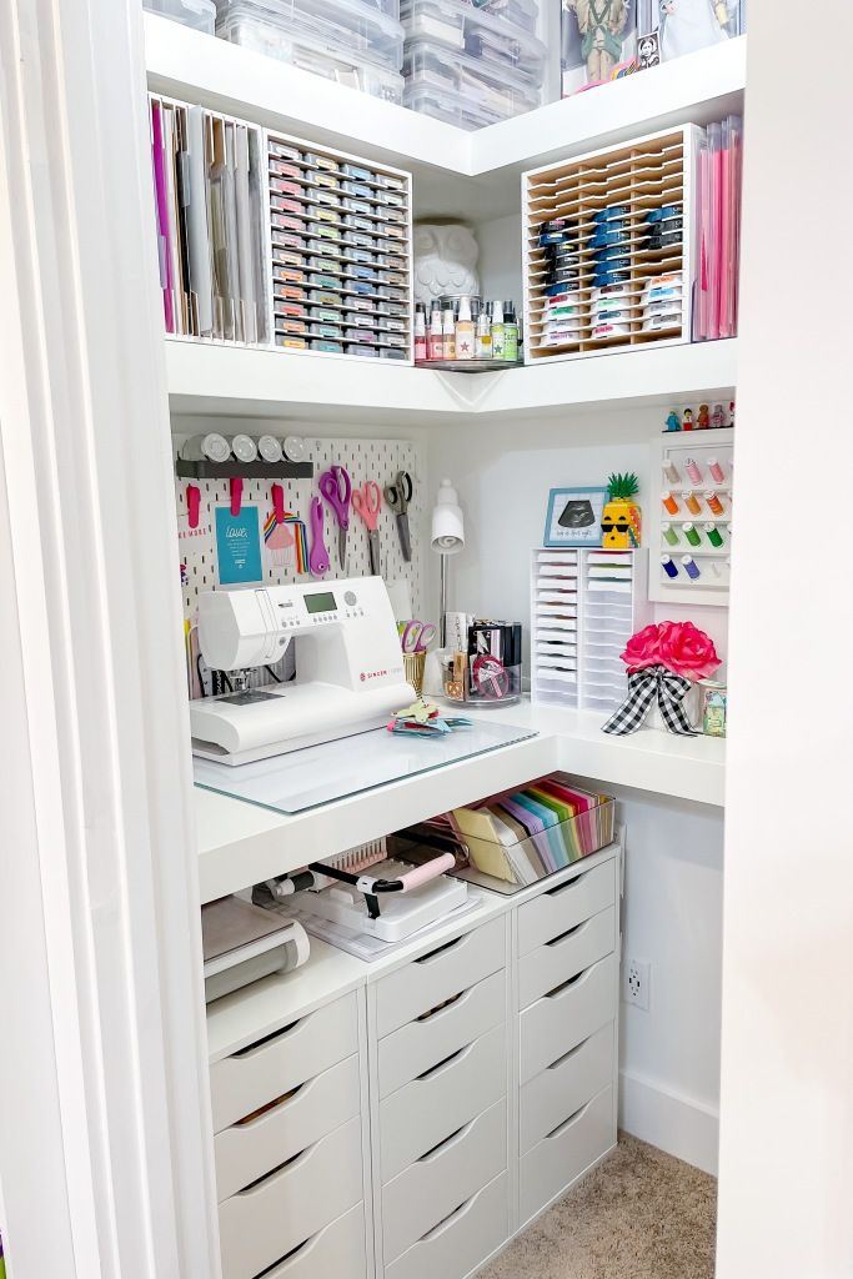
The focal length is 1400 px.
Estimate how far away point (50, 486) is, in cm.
173.1
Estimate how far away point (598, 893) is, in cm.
272.1
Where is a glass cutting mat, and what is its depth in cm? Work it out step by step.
Location: (350, 766)
Endpoints: (196, 785), (533, 733)
Span in the image = √((533 − 196)² + (785 − 733)²) = 341 px
True span ≈ 58.4 cm
Distance from the camera = focal length × true span ÷ span in the image = 1400 × 58.4 ÷ 341 = 239.8 cm
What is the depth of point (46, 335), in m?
1.703
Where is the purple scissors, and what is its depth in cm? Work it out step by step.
Location: (337, 503)
Endpoints: (334, 467), (345, 568)
Span in the image = √((345 − 334)² + (568 − 467)²) = 102 px
True span ≈ 20.7 cm
Distance from the camera = focal length × true span ÷ span in the image = 1400 × 20.7 ÷ 102 = 284.1 cm
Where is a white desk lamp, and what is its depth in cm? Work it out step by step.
Location: (446, 540)
Endpoints: (442, 647), (448, 480)
Span in the image = √((448 − 442)² + (647 − 480)²) = 167 px
True span ≈ 35.1 cm
Distance from the camera = focal length × true span ÷ span in the image = 1400 × 35.1 ÷ 167 = 294.3 cm
